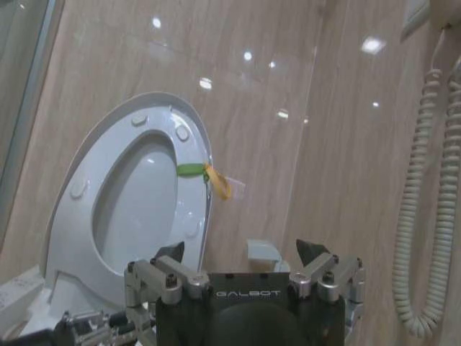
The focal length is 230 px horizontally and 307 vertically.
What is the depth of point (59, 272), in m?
0.515
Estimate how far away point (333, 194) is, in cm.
57.6
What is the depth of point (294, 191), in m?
0.885
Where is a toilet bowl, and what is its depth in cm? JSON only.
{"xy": [124, 205], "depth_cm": 64.1}
